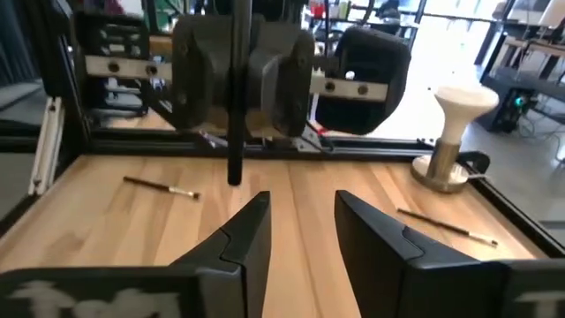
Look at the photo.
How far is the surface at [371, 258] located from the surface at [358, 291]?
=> Around 1.6 cm, point to point.
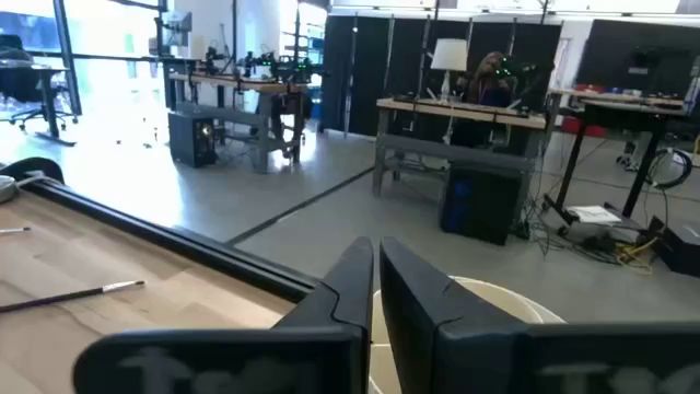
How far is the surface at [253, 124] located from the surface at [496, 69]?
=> Around 218.9 cm, point to point.
